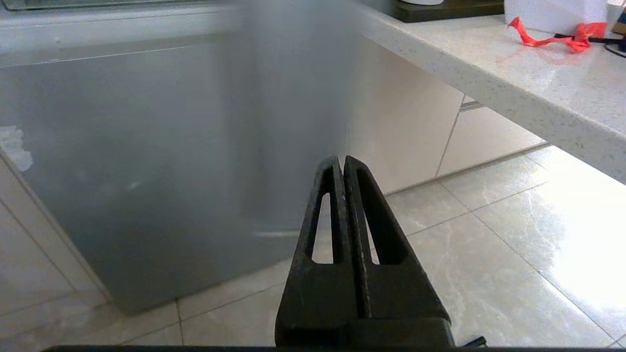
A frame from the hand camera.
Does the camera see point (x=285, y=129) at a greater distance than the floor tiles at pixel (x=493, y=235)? No
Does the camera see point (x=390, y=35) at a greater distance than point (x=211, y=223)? No
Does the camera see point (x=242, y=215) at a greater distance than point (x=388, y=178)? No
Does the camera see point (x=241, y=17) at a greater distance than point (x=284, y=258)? No
